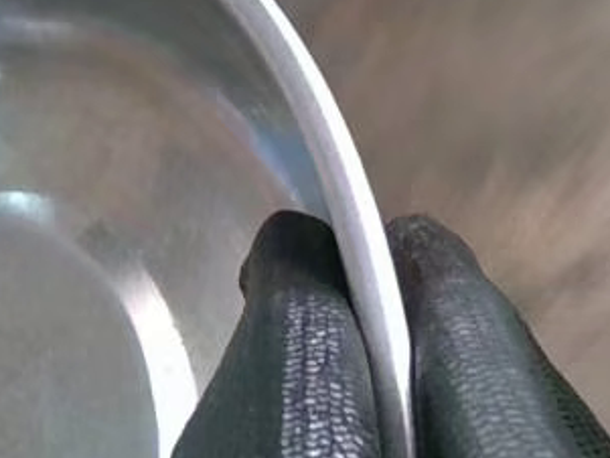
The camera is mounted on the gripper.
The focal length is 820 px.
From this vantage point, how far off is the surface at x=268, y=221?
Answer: 9.5 centimetres from the camera.
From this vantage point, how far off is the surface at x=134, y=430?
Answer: 12.5 centimetres from the camera.
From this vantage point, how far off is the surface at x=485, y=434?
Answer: 6.3 centimetres from the camera.
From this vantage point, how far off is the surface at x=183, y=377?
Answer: 12.5 centimetres from the camera.
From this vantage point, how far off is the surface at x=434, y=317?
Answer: 7.4 centimetres from the camera.
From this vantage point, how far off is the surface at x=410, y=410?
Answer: 7.1 centimetres from the camera.
